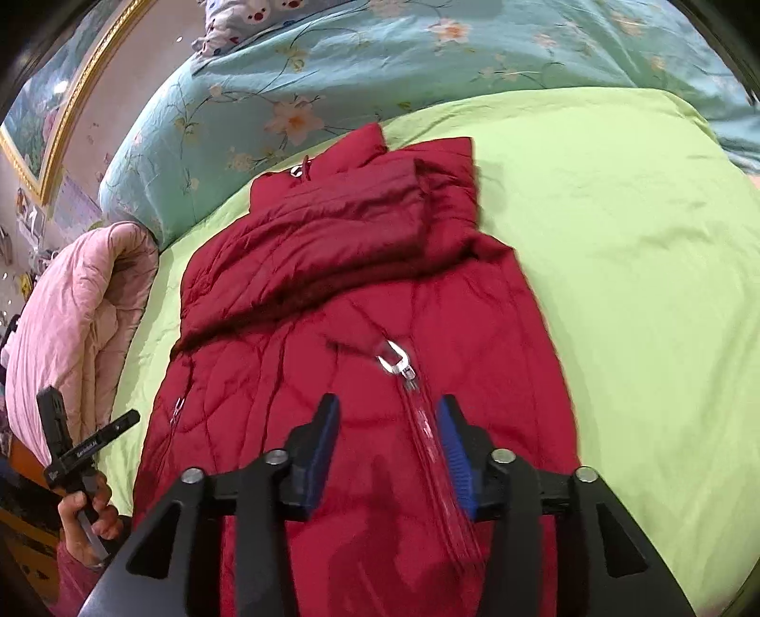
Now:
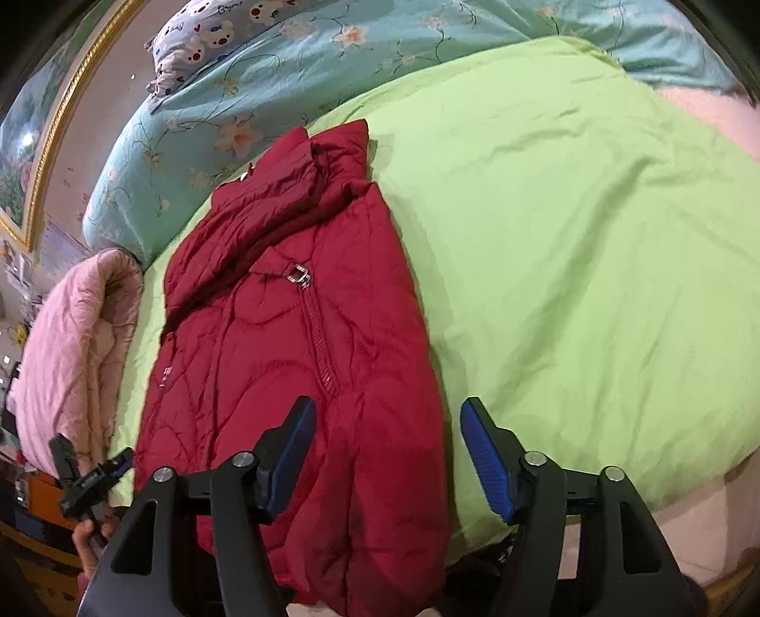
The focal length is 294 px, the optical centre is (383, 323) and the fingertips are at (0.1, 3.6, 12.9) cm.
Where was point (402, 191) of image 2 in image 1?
[533, 262]
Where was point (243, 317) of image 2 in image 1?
[299, 391]
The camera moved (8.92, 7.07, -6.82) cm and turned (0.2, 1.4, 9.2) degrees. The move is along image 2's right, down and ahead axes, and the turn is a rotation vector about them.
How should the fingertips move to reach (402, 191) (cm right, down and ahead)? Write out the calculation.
Same point in image 1: (533, 262)
Lens distortion: too large to triangulate
Depth ≈ 29.4 cm
Right of the camera ≈ 2.0 cm
Down from the camera ≈ -14.1 cm
From the fingertips = (right, down, depth) - fingertips = (2.0, -14.1, 29.4) - (0.1, 3.6, 12.9) = (1.9, -17.7, 16.5) cm
Between the fingers? no
